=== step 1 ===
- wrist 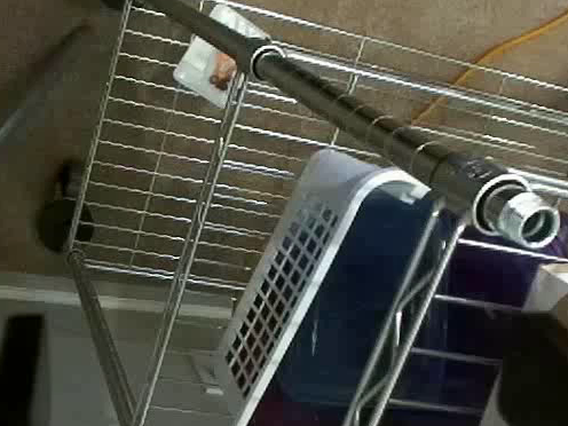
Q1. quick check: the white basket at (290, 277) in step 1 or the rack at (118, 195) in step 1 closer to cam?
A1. The white basket.

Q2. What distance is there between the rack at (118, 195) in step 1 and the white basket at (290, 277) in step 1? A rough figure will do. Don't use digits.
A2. Eighty-one centimetres.

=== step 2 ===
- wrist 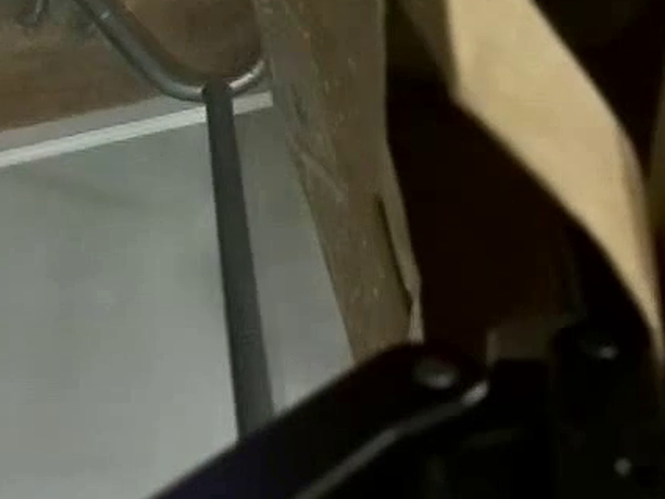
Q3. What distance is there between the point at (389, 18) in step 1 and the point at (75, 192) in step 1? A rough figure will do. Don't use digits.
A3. Sixty centimetres.

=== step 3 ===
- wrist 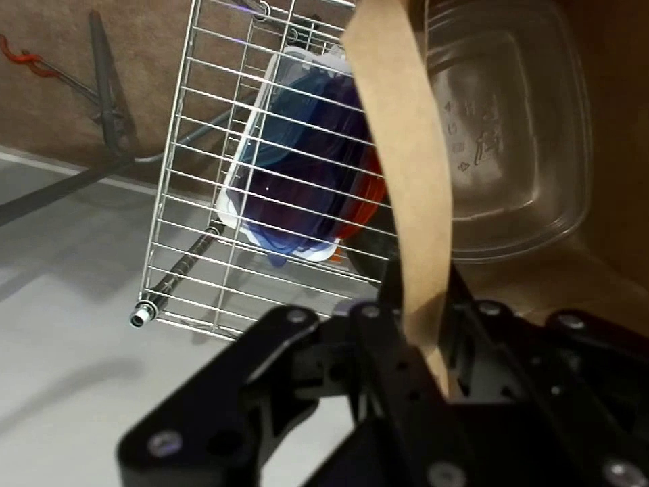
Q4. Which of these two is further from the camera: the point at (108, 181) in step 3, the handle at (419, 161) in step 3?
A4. The point at (108, 181) in step 3.

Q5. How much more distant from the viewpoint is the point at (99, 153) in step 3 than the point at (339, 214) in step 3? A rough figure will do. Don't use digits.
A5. Eighty-three centimetres.

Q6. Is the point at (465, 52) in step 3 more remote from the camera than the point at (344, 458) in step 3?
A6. Yes.

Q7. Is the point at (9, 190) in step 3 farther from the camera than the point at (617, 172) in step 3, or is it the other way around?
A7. The point at (9, 190) in step 3.

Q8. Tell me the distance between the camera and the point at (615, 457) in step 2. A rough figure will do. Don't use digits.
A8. Ten centimetres.

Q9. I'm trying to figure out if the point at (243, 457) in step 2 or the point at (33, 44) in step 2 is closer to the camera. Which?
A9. The point at (243, 457) in step 2.

